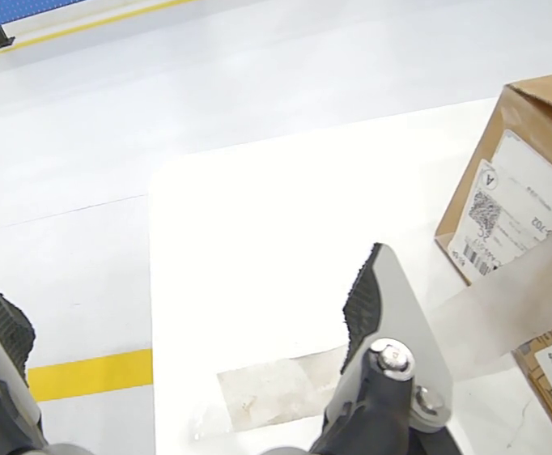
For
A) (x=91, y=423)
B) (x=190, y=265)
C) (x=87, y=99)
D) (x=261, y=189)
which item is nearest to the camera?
(x=190, y=265)

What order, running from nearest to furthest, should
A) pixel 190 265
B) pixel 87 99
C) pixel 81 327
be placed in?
pixel 190 265, pixel 81 327, pixel 87 99

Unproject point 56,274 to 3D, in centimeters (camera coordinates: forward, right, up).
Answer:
(113.2, -70.0, -15.6)

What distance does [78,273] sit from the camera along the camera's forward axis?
1.14m

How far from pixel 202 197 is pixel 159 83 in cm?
165.5

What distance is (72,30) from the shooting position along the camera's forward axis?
2424mm

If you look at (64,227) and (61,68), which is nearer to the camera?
(64,227)

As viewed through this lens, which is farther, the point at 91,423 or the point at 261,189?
the point at 91,423

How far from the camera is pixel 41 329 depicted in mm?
1009

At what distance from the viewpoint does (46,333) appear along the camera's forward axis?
1002 millimetres

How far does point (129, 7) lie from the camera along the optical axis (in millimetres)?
2588

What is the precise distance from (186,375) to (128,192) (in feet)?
3.89

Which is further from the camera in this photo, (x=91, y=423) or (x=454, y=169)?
(x=91, y=423)

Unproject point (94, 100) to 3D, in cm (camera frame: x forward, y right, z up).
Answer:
(180.7, -89.7, 64.9)

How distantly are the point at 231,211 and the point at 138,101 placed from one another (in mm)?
1584

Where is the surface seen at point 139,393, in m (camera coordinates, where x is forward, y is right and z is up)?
(0.919, -0.333, -0.419)

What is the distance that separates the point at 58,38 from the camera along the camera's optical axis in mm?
2354

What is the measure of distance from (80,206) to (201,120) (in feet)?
2.11

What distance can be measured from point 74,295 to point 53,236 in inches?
11.14

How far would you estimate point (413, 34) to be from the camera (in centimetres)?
203.3

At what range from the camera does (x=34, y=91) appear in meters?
1.91

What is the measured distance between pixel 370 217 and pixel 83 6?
297.8cm

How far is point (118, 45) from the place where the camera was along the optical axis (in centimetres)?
219.7
